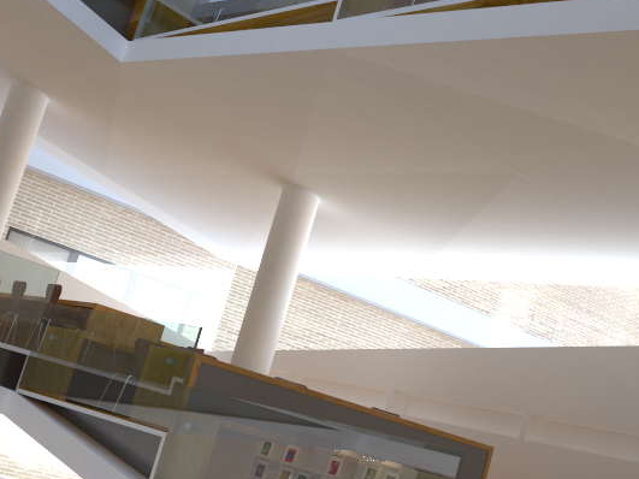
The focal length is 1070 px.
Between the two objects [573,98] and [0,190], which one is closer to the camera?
[573,98]

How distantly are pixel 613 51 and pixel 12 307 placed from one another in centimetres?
602

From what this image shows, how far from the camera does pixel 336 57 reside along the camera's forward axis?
793 cm

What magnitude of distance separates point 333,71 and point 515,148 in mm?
1535

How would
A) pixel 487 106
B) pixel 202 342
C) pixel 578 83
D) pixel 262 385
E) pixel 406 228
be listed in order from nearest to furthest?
1. pixel 578 83
2. pixel 487 106
3. pixel 262 385
4. pixel 406 228
5. pixel 202 342

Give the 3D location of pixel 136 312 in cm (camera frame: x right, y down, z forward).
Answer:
(-255, 103, 1529)

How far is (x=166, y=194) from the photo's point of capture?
14645 millimetres

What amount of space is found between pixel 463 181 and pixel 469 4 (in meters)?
2.80

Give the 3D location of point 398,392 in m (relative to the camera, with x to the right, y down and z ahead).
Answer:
(0.92, 1.78, 12.28)

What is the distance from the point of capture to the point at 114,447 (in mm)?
8731

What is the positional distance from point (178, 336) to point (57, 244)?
7265mm

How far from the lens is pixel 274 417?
22.8 feet

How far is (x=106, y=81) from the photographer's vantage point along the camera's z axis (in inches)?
440

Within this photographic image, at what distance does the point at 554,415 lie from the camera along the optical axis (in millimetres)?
10162

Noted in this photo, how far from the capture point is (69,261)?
1502 cm

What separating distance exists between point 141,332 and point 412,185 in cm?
311

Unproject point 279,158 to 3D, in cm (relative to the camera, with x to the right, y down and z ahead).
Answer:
(-40, -83, 1117)

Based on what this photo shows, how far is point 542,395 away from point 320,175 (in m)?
3.20

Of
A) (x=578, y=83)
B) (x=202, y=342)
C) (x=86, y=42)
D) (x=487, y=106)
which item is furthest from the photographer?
(x=202, y=342)

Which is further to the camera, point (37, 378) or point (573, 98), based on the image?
point (37, 378)

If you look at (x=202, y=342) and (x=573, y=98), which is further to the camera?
(x=202, y=342)

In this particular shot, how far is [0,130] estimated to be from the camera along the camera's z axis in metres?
12.5

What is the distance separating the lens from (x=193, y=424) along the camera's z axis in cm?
761
